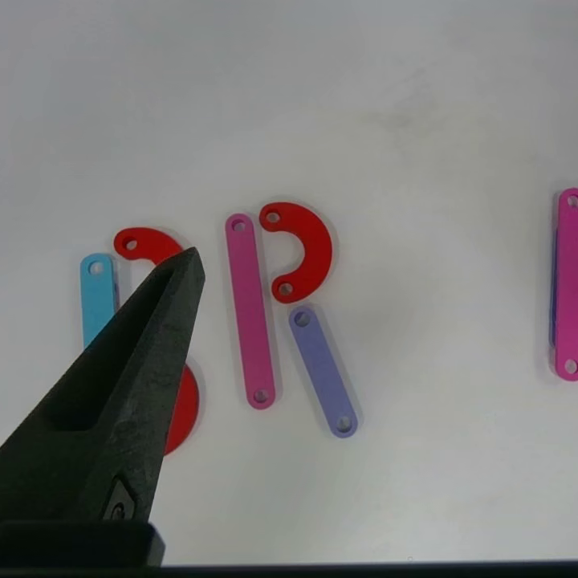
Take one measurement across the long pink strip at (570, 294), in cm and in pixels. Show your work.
Actual span ~ 13.0 cm
Edge pixels: (569, 380), (573, 189)
Span in pixels = sqrt((573 - 569)**2 + (380 - 189)**2) = 191 px
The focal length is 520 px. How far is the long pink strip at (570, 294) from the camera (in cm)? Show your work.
Distance from the camera = focal length * actual span / span in pixels = 520 * 13.0 / 191 = 35.4 cm
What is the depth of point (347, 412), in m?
0.325
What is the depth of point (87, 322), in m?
0.324
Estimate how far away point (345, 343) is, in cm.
33.8
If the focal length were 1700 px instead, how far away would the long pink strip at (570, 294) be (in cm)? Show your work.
Distance from the camera = focal length * actual span / span in pixels = 1700 * 13.0 / 191 = 115.7 cm
